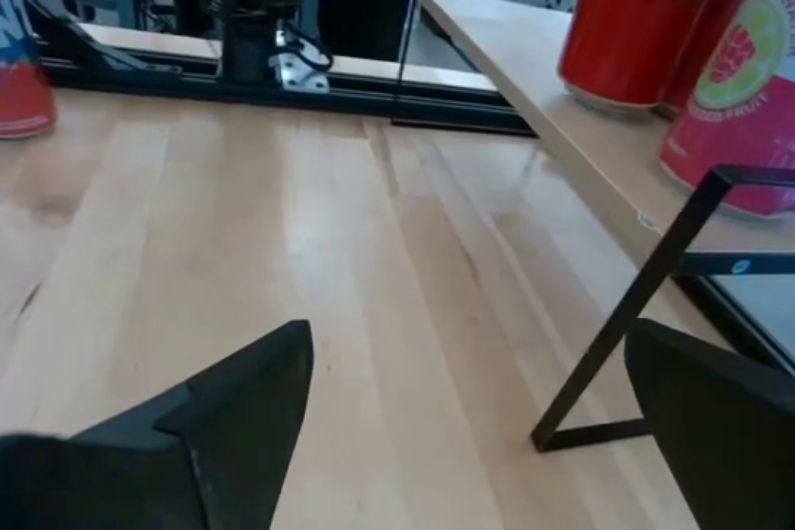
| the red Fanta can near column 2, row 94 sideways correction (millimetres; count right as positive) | -321 |
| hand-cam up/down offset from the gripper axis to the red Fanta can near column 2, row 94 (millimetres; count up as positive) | 49 |
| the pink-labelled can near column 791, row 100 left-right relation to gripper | right |
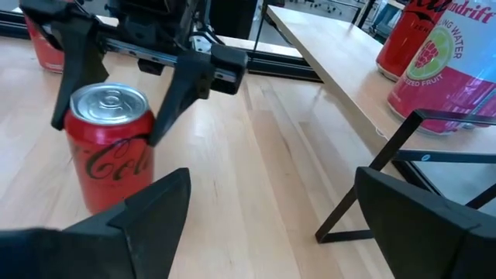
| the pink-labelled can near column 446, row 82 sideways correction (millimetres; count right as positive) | 143 |
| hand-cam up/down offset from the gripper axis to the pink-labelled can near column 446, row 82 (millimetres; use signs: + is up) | 28 |
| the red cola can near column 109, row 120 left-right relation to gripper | left |
